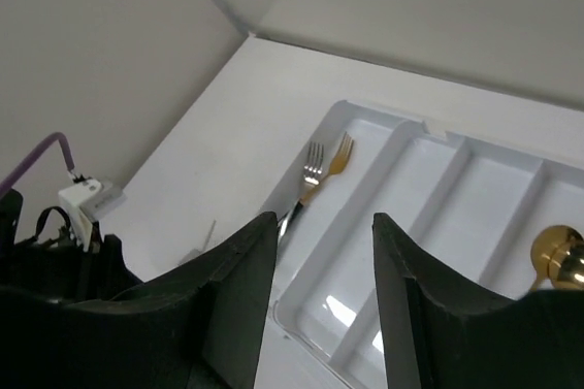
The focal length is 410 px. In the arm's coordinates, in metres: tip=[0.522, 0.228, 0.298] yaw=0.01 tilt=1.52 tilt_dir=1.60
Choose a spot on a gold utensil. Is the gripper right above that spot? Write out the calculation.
Gold utensil: pixel (343, 156)
Where the gripper would land: (472, 363)
Error right in the picture ≈ -0.113 m
Error up in the picture ≈ 0.255 m
Picture right, in the arm's axes = (cos(yaw), sin(yaw)) = (cos(0.01), sin(0.01)) = (1.000, 0.010)
Picture up, in the arm's axes = (-sin(yaw), cos(yaw)) = (-0.010, 1.000)
Move = error right × picture right + error up × picture up = -0.113 × (1.000, 0.010) + 0.255 × (-0.010, 1.000) = (-0.116, 0.254) m
Target = tip + move = (0.522, 0.228) + (-0.116, 0.254) = (0.406, 0.482) m
Length of the move = √((-0.116)² + 0.254²) = 0.279 m
Lined up (within 0.02 m)? 0.279 ≥ 0.02, so no
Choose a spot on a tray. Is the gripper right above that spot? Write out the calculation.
Tray: pixel (471, 198)
Where the gripper would land: (472, 363)
Error right in the picture ≈ 0.030 m
Error up in the picture ≈ 0.155 m
Picture right, in the arm's axes = (cos(yaw), sin(yaw)) = (cos(0.01), sin(0.01)) = (1.000, 0.010)
Picture up, in the arm's axes = (-sin(yaw), cos(yaw)) = (-0.010, 1.000)
Move = error right × picture right + error up × picture up = 0.030 × (1.000, 0.010) + 0.155 × (-0.010, 1.000) = (0.028, 0.155) m
Target = tip + move = (0.522, 0.228) + (0.028, 0.155) = (0.550, 0.383) m
Length of the move = √(0.028² + 0.155²) = 0.158 m
Lined up (within 0.02 m)? 0.158 ≥ 0.02, so no
